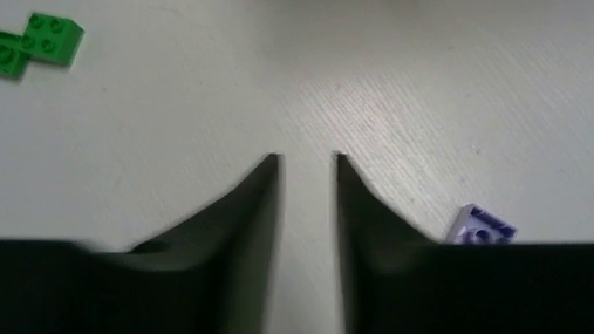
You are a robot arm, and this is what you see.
- Turn this picture upside down. Is the green lego seen at (52,36) then on the right or left of the purple lego seen at (476,226)?
- Right
- Splitting the image down the middle, would the left piece hold more or less of the green lego seen at (52,36) than the right piece?
- More
- Stitching this image onto the right end of a panorama, would the purple lego seen at (476,226) sit nearer the stitch line than the far edge?
- No
- Reading the picture upward from its lower edge, which comes last, the green lego seen at (52,36) or the purple lego seen at (476,226)?
- The green lego
